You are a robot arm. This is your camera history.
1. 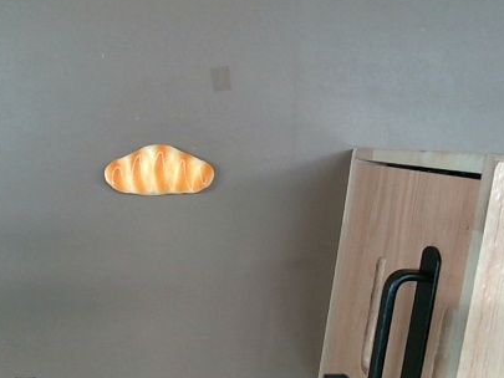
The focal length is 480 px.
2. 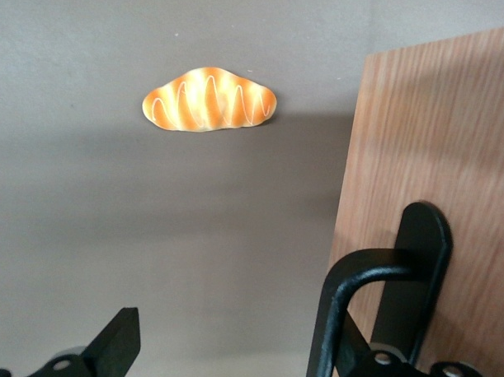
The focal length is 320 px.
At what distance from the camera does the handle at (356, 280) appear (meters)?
Along the camera's viewing axis, the handle at (356, 280) is 0.123 metres out.
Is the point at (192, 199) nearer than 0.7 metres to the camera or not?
Yes
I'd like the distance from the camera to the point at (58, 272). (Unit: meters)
The point at (58, 272) lies at roughly 0.404 metres from the camera.
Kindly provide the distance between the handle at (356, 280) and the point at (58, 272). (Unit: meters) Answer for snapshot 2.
The straight-line distance between the handle at (356, 280) and the point at (58, 272) is 0.408 metres.
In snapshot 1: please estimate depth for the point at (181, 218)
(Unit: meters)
The camera sees the point at (181, 218) at a depth of 0.629 metres.
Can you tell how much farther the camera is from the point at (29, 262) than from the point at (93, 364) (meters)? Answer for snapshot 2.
The extra depth of the point at (29, 262) over the point at (93, 364) is 0.289 metres.
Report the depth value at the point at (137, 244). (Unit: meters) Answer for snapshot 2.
The estimated depth of the point at (137, 244) from the camera is 0.397 metres.
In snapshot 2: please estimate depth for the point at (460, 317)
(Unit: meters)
From the lens, the point at (460, 317) is about 0.109 metres away.
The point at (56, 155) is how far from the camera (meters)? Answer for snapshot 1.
The distance from the camera to the point at (56, 155) is 0.609 metres.
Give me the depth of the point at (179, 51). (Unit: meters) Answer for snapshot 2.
The distance from the camera to the point at (179, 51) is 0.332 metres.
